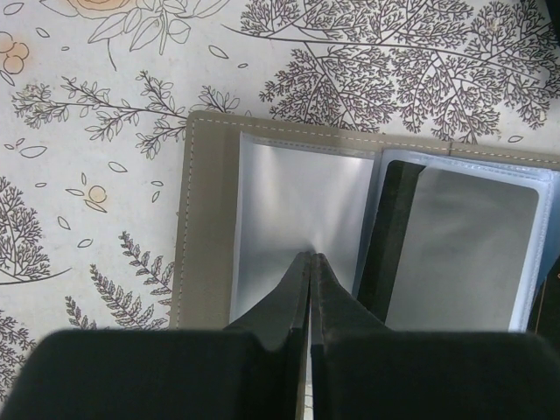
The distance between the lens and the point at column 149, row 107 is 0.158 m.
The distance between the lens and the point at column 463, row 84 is 0.141 m.
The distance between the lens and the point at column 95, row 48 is 0.159 m.
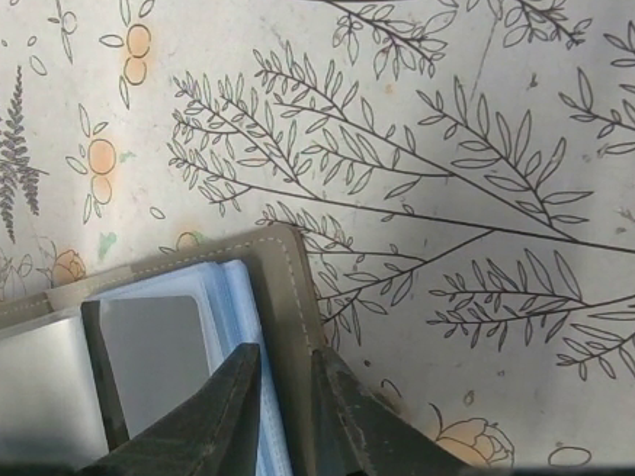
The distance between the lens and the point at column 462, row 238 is 0.131 m.
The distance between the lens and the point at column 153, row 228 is 0.181 m.
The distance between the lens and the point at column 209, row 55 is 0.162 m.
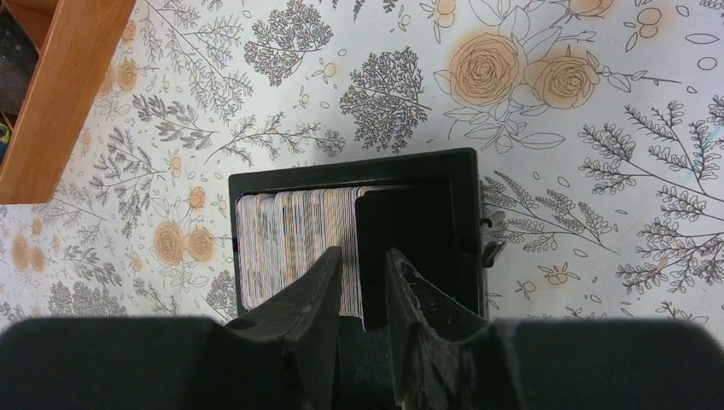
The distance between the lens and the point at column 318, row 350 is 0.079 m.
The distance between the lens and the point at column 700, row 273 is 0.164 m.
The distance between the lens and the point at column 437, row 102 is 0.212 m.
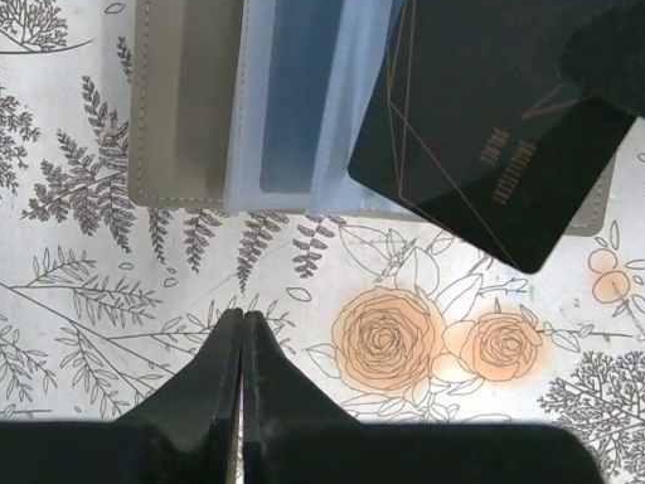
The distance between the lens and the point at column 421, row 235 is 0.194 m.
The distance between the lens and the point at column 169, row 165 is 0.180 m.
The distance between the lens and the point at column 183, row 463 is 0.040 m.
